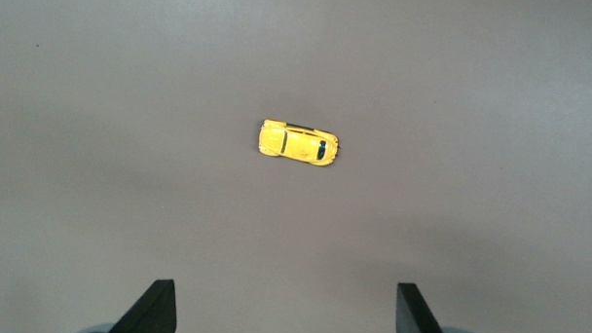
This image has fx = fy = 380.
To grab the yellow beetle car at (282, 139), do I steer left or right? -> left
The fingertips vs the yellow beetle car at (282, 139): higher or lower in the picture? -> lower
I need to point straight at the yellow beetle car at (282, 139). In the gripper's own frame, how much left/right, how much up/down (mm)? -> 27 left, 39 up
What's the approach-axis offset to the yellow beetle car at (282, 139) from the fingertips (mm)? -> 337
